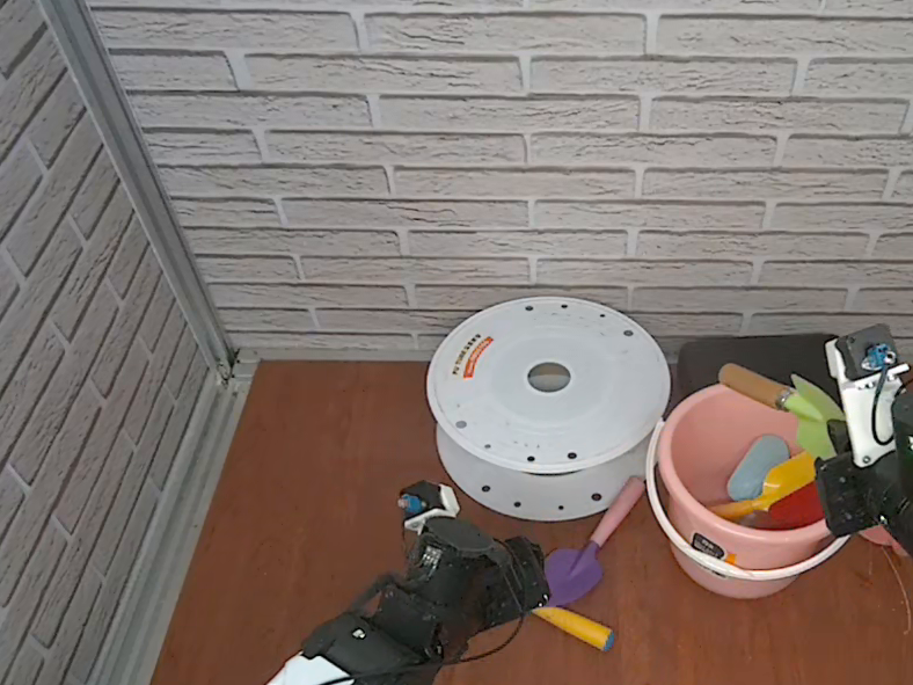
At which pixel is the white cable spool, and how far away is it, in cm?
(541, 410), 104.6 cm
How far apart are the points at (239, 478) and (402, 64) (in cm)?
55.6
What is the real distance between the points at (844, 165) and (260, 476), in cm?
83.6
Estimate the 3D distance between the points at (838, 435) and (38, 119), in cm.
83.8
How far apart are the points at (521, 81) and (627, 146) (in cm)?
14.7
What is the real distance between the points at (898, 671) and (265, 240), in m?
0.950
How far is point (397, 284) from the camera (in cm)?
116.6
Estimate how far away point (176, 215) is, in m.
1.075
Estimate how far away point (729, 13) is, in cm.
88.1
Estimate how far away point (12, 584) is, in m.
0.813
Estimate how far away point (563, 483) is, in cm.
107.2
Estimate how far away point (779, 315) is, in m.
1.215
